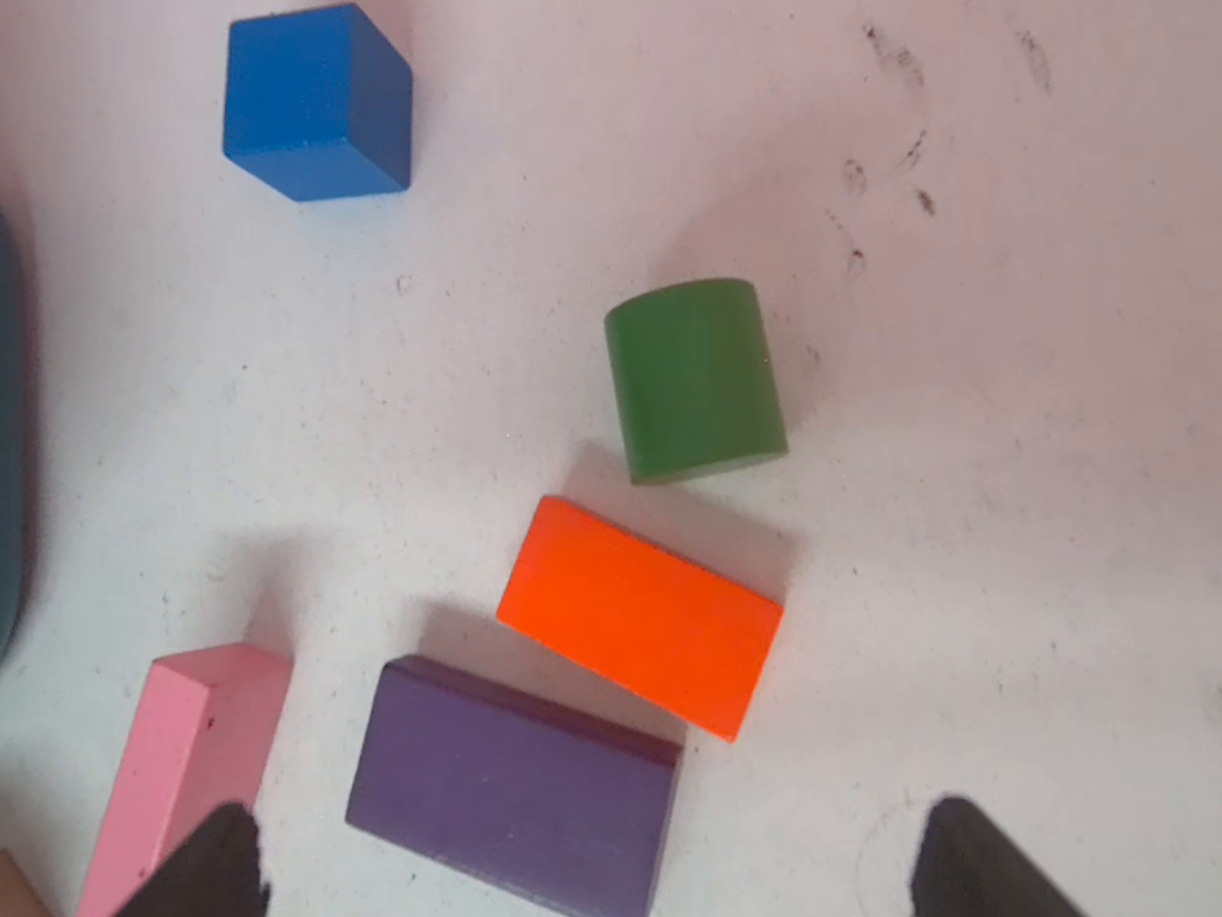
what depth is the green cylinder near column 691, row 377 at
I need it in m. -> 0.156
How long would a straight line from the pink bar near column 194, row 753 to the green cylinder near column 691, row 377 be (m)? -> 0.118
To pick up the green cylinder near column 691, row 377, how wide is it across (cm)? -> 2.9
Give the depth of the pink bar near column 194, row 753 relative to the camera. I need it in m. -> 0.170
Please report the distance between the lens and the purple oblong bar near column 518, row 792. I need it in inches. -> 6.6
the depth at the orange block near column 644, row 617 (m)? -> 0.166
